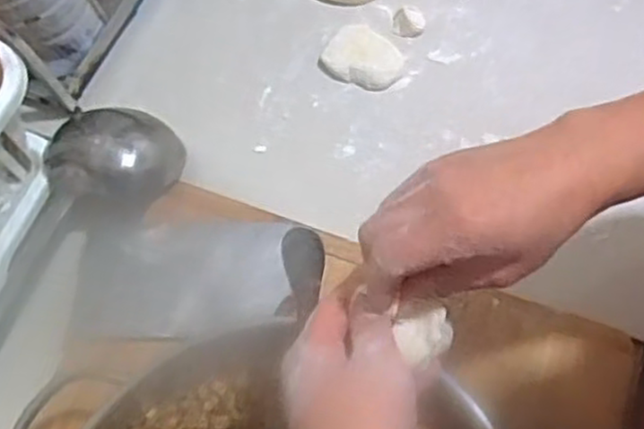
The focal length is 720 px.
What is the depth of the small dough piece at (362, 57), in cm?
71.5
